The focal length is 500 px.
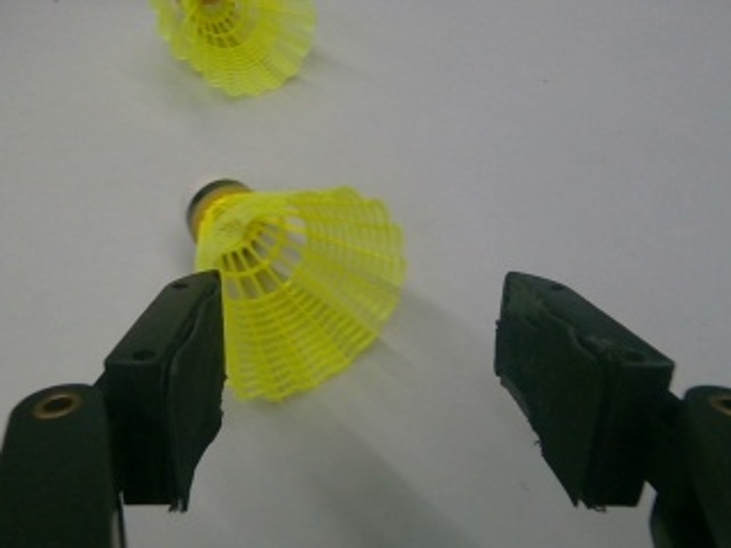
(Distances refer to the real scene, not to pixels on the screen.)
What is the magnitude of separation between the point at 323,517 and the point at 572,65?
0.25m

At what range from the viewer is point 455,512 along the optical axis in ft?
0.43

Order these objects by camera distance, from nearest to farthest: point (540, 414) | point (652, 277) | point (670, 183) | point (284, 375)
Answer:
point (540, 414) < point (284, 375) < point (652, 277) < point (670, 183)

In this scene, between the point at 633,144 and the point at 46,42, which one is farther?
the point at 46,42

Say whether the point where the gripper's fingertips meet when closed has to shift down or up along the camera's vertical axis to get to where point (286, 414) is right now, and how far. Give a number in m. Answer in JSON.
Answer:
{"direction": "down", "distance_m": 0.035}

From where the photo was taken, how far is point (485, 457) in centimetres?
14.1

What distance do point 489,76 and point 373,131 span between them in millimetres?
76

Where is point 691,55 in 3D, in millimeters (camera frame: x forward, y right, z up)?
(278, 171, 115)

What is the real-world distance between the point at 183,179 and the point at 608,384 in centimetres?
17.9

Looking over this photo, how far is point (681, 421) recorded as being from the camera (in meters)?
0.07

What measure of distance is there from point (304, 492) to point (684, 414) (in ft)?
0.31

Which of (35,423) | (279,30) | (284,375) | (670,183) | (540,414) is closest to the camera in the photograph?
(35,423)

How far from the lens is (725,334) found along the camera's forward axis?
0.17m

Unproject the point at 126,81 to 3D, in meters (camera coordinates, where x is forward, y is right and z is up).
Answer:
(0.244, -0.123, 0.100)

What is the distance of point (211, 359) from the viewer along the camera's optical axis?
0.09 meters

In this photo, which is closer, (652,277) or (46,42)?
(652,277)

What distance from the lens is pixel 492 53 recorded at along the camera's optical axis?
272 millimetres

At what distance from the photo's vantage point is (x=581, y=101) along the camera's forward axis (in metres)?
0.25

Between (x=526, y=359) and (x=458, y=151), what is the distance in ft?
0.47

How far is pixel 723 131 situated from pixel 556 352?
8.50 inches

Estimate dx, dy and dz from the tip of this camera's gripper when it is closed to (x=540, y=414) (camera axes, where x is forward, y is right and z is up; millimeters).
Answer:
(-24, 32, -18)

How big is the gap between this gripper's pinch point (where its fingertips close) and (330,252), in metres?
0.06

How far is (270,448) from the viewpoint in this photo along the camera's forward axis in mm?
137

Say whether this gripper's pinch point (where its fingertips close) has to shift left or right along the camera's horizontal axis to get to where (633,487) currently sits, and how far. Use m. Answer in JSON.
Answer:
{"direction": "right", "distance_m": 0.040}

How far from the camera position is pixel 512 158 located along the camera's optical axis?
220 mm

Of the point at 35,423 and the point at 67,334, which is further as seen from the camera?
the point at 67,334

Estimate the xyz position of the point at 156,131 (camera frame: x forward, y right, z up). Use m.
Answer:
(0.220, -0.096, 0.066)
